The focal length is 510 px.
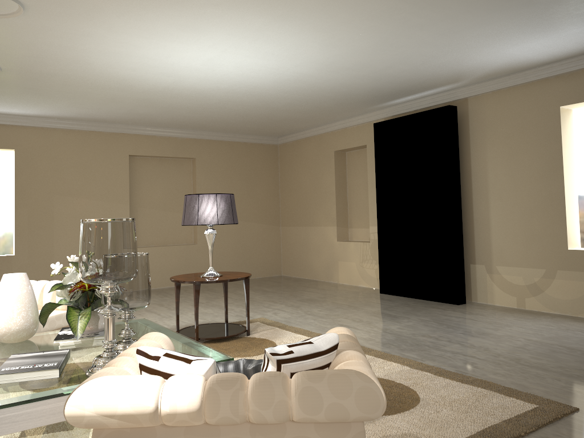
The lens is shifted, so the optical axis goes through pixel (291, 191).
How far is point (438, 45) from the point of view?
419cm

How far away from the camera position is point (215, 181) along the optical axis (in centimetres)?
799

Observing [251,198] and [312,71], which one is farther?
[251,198]

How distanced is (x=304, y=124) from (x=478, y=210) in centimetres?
301

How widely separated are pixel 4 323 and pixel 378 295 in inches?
169

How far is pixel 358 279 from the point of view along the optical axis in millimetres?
7024

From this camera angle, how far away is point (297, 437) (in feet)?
4.47

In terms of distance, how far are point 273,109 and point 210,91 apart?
1165 mm

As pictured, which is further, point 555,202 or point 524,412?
point 555,202

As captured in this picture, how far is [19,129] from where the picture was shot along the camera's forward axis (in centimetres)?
646

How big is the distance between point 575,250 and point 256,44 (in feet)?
11.1

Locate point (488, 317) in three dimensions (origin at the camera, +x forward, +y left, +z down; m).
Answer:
(4.66, -1.81, 1.16)

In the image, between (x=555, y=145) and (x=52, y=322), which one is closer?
(x=52, y=322)

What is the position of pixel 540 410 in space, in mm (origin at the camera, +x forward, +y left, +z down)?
(2440, -1203, 1055)

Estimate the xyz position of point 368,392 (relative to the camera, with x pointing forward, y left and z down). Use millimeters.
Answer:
(1320, -201, 525)

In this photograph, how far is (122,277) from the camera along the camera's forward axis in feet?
7.25

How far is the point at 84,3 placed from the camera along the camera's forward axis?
320 cm

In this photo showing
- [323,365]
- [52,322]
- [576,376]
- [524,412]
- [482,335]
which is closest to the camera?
[323,365]

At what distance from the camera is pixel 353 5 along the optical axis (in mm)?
3355

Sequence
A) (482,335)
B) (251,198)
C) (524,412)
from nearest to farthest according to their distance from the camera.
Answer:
1. (524,412)
2. (482,335)
3. (251,198)

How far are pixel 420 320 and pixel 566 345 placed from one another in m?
1.28

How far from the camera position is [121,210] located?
7134mm

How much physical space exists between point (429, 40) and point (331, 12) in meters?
1.03
